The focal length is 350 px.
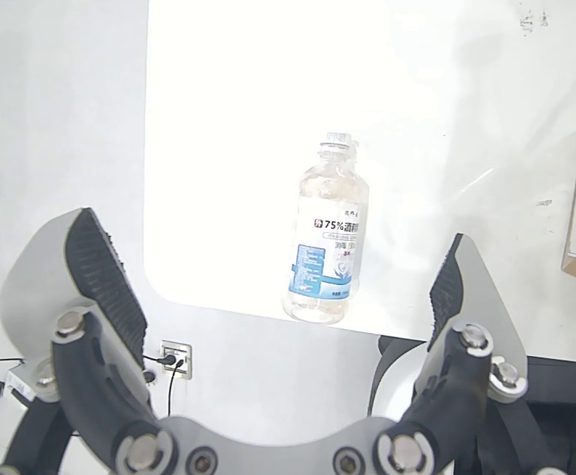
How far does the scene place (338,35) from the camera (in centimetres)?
34.4

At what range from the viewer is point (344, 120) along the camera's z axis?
354 millimetres

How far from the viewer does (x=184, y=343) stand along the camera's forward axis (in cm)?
111.8

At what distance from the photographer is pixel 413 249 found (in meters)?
0.354

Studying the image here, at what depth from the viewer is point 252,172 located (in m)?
0.384

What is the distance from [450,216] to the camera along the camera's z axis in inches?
13.46

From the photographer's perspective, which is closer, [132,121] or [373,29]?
[373,29]

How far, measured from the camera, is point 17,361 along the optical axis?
1.314 meters

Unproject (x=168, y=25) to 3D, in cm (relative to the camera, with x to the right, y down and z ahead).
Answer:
(-14.1, -25.0, 38.6)

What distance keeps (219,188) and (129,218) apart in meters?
0.853

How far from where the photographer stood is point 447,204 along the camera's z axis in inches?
13.43

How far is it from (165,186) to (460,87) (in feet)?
1.102

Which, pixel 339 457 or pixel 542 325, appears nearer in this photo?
pixel 339 457

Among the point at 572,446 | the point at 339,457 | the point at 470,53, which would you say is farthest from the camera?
the point at 572,446

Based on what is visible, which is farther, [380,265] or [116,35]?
[116,35]

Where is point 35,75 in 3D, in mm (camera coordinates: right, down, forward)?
(-906, -580, 1151)

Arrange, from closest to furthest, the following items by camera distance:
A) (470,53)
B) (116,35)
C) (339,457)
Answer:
(339,457) → (470,53) → (116,35)

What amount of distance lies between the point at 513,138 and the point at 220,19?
0.329m

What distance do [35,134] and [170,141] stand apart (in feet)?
3.674

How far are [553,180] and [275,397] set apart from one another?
96.5 cm

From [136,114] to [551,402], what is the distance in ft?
4.305

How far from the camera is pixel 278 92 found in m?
0.366

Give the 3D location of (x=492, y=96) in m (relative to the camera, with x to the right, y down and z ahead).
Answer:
(0.193, -0.132, 0.319)
